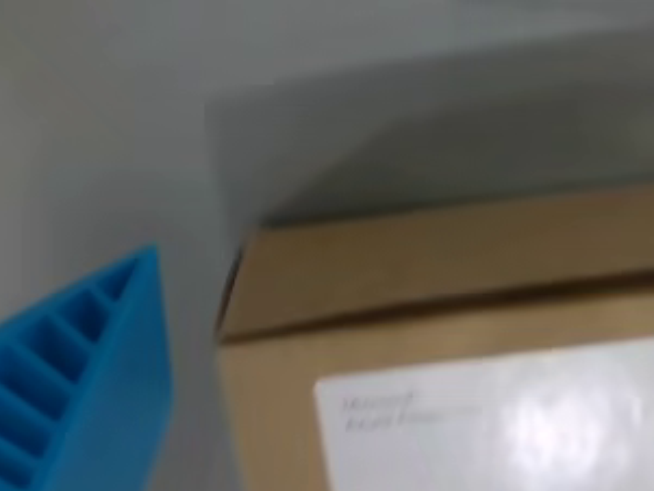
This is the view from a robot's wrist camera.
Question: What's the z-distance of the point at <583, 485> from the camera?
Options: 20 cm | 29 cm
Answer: 29 cm

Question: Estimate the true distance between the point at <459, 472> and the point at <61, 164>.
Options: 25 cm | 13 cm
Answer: 13 cm

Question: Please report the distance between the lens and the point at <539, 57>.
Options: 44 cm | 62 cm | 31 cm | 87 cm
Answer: 31 cm

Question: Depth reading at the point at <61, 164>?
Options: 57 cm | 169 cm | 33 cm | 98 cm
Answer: 33 cm

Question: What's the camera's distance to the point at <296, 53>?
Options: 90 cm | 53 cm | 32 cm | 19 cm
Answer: 32 cm

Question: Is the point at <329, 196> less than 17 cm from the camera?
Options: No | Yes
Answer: No

